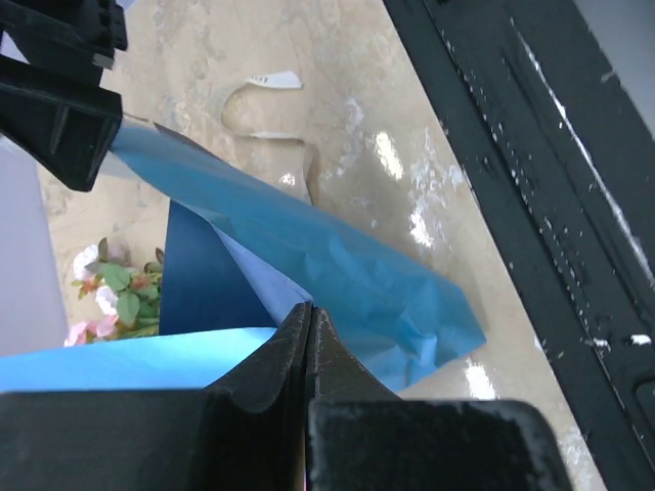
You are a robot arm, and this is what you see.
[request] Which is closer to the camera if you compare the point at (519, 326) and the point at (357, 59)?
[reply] The point at (519, 326)
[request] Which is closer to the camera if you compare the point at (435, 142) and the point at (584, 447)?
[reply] The point at (584, 447)
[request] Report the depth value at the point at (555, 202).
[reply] 36.8 cm
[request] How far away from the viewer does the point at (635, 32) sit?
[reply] 34.6 cm
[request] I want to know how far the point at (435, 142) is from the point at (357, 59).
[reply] 14.4 cm
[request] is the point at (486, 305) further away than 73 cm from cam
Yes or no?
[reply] No
